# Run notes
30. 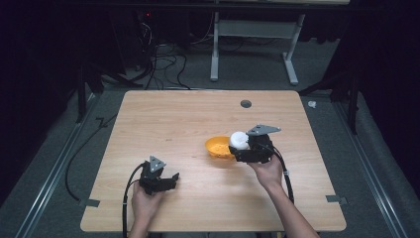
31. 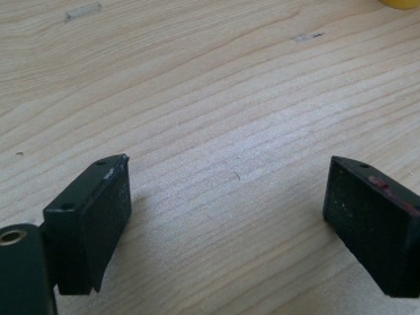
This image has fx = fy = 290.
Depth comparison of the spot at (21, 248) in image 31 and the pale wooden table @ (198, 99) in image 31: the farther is the pale wooden table @ (198, 99) in image 31.
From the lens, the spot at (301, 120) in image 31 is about 129 millimeters away.
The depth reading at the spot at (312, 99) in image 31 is 135 millimeters.
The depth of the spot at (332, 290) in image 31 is 97 millimeters.
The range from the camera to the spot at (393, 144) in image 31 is 125 millimeters.
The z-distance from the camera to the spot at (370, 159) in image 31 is 121 millimeters.
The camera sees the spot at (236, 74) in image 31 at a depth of 141 millimeters.
